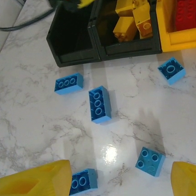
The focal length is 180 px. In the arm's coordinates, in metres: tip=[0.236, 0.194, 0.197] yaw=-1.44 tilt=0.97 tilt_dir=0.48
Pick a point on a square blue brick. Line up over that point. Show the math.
Square blue brick: pixel (150, 161)
Spot straight below the gripper: (182, 181)
Error right in the image ≈ -0.036 m
Error up in the image ≈ 0.025 m
Image right, in the arm's axes = (cos(yaw), sin(yaw)) = (cos(-1.44), sin(-1.44)) = (0.130, -0.991)
Image up, in the arm's axes = (-sin(yaw), cos(yaw)) = (0.991, 0.130)
Move = error right * image right + error up * image up = -0.036 * (0.130, -0.991) + 0.025 * (0.991, 0.130) = (0.020, 0.039) m
Goal = tip + move = (0.236, 0.194) + (0.020, 0.039) = (0.256, 0.233) m
Length of the move = sqrt(0.020^2 + 0.039^2) = 0.044 m
Already lined up (within 0.02 m)? 0.044 >= 0.02, so no
